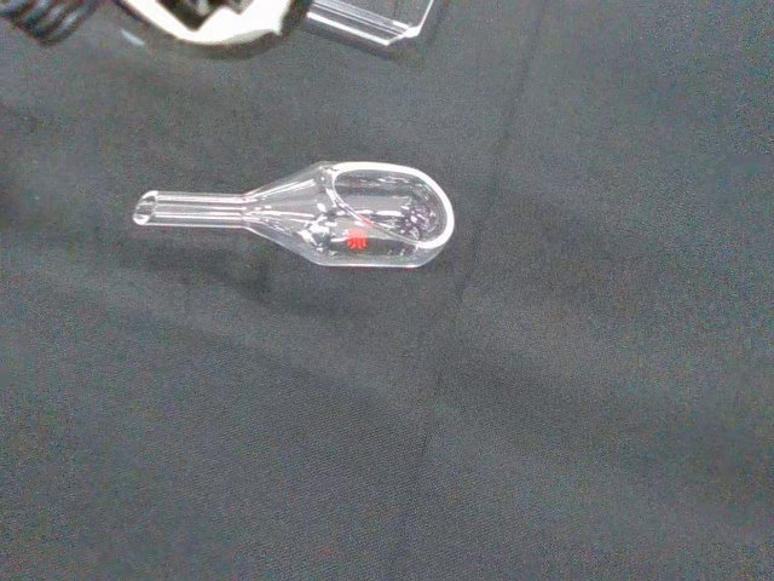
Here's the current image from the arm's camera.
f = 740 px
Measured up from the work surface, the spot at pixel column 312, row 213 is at 1.9cm.
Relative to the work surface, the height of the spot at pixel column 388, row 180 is 2.2cm.
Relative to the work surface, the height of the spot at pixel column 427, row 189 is 1.8cm.
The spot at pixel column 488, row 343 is 0.0cm above the work surface.
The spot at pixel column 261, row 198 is 1.8cm above the work surface.
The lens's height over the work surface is 22.0cm.
